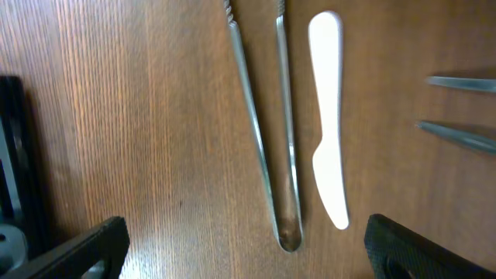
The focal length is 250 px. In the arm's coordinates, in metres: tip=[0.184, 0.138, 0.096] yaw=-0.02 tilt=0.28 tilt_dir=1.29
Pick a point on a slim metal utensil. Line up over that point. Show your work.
Slim metal utensil: at (476, 84)
Spot straight below the gripper: (237, 156)
Error right in the picture ≈ 0.194 m
Error up in the picture ≈ 0.060 m
Picture right, in the arm's axes = (cos(yaw), sin(yaw)) = (cos(-0.02), sin(-0.02)) = (1.000, -0.020)
Picture up, in the arm's axes = (-sin(yaw), cos(yaw)) = (0.020, 1.000)
Move = error right × picture right + error up × picture up = 0.194 × (1.000, -0.020) + 0.060 × (0.020, 1.000) = (0.195, 0.056) m
Target = tip + move = (0.184, 0.138) + (0.195, 0.056) = (0.379, 0.194) m
Distance to move = √(0.195² + 0.056²) = 0.203 m
Lined up before the move (within 0.02 m)? 0.203 ≥ 0.02, so no
